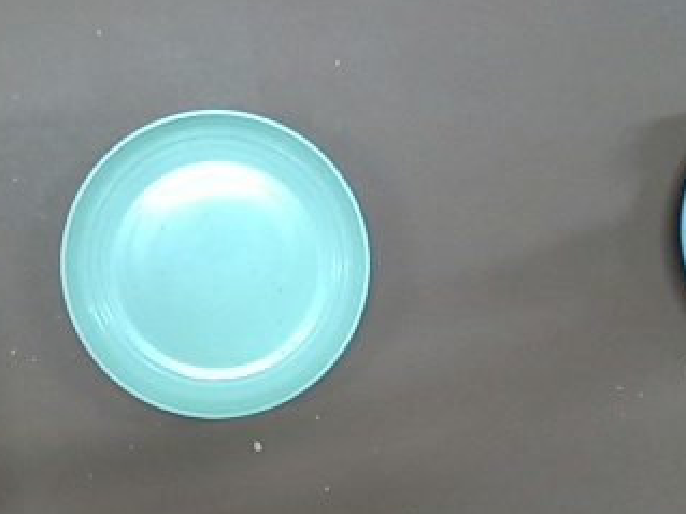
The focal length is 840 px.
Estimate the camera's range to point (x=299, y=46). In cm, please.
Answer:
56.2 cm
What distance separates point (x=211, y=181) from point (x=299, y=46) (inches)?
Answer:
4.2 in
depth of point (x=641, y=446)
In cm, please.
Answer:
60.8 cm
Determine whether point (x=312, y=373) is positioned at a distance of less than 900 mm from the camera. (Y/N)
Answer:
Y
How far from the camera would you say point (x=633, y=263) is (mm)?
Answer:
602 mm
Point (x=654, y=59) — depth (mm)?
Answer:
599 mm
